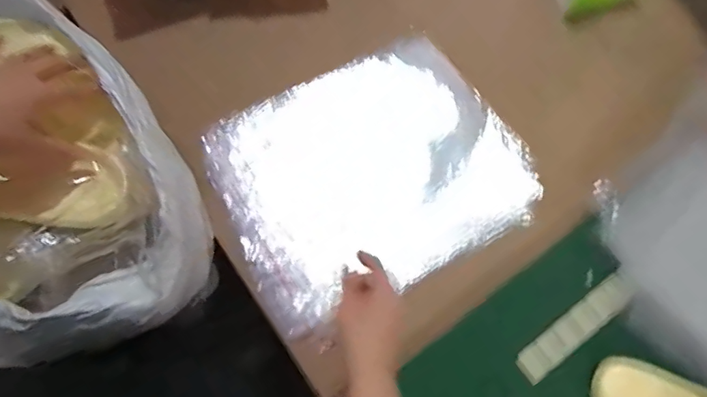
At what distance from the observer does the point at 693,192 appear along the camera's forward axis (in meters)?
0.697

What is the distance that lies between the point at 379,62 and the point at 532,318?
432mm

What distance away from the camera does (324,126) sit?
2.403ft

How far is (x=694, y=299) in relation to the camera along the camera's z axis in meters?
0.669

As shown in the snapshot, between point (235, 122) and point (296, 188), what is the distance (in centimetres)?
13.5

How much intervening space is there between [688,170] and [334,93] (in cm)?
52.3

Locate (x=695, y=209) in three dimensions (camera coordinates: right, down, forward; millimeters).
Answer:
(483, 15, 694)

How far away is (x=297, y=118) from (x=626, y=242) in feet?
1.658

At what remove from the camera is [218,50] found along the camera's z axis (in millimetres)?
835

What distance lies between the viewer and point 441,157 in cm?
73.0

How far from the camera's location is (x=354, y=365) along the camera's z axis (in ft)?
1.421

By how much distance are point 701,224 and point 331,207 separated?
521mm

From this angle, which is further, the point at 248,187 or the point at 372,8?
the point at 372,8

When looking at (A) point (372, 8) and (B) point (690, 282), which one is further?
(A) point (372, 8)

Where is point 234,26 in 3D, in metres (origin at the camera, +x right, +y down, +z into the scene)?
(-0.200, -0.290, 0.826)

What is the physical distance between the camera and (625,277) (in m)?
0.682

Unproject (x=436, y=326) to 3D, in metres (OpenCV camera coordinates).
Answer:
(0.113, 0.175, 0.671)

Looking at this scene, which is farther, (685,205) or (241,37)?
(241,37)

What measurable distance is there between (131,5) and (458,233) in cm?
61.4

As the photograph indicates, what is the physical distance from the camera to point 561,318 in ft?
2.181

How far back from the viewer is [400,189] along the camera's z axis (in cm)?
71.5

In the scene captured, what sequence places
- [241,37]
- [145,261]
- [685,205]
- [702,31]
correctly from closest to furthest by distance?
1. [145,261]
2. [685,205]
3. [241,37]
4. [702,31]

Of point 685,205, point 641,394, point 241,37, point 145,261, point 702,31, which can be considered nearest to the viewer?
point 145,261
